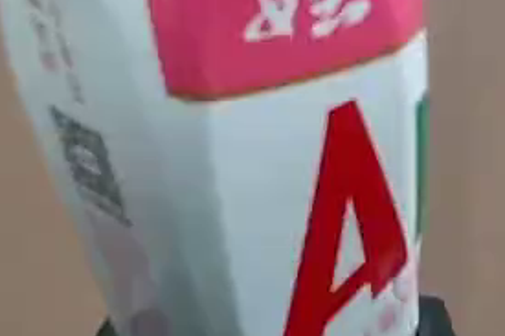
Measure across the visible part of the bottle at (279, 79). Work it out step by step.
Actual size ≈ 4.8 cm
Edges: (20, 97), (425, 69)
Size in the image = √((425 - 20)² + (97 - 69)²) = 406 px
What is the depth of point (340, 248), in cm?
9.0
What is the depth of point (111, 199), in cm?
8.4
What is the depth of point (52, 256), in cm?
23.2
